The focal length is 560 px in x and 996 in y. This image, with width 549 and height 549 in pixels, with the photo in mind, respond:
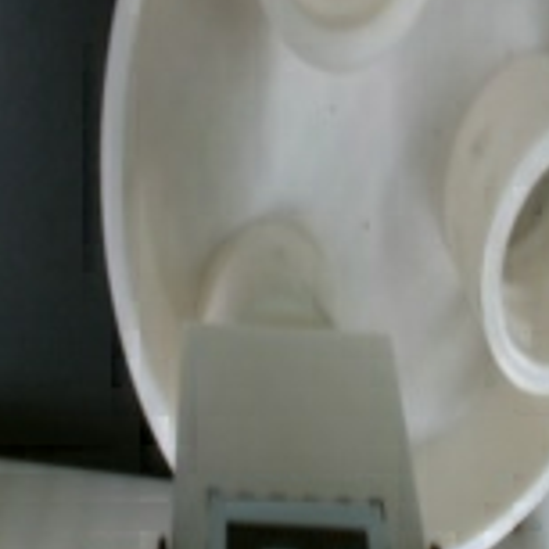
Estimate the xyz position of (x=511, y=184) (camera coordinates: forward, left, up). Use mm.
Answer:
(119, -49, 10)

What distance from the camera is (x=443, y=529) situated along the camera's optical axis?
0.147 metres

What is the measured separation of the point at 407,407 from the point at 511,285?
1.19 inches

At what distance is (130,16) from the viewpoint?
106 millimetres

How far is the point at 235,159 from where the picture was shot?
0.124 m

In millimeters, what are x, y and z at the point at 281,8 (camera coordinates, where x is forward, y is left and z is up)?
(106, -1, 28)

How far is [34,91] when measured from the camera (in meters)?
0.116

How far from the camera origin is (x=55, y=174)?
0.396ft

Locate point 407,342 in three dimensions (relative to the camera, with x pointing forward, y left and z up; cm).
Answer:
(14.2, -3.3, -1.0)

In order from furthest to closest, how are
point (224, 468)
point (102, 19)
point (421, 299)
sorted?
point (421, 299), point (102, 19), point (224, 468)

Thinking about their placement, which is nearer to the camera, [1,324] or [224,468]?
[224,468]

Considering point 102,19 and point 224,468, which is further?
point 102,19

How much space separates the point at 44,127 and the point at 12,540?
0.170 ft

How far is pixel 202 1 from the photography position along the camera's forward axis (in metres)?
0.115

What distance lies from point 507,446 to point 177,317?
0.278 feet

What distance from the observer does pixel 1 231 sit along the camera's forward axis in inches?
4.83

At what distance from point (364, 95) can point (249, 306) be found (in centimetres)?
3.7

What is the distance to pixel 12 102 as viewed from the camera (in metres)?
0.116

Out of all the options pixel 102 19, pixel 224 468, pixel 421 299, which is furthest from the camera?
pixel 421 299

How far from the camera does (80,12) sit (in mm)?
113

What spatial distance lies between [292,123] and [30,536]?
7.8 cm
